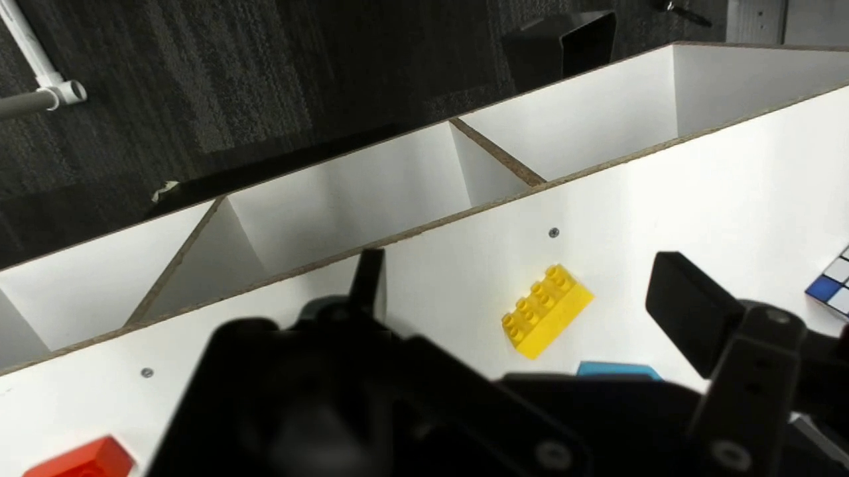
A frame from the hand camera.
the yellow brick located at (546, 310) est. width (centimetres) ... 3.9
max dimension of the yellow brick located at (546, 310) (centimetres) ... 7.3
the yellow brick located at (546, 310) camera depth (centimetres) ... 39.2
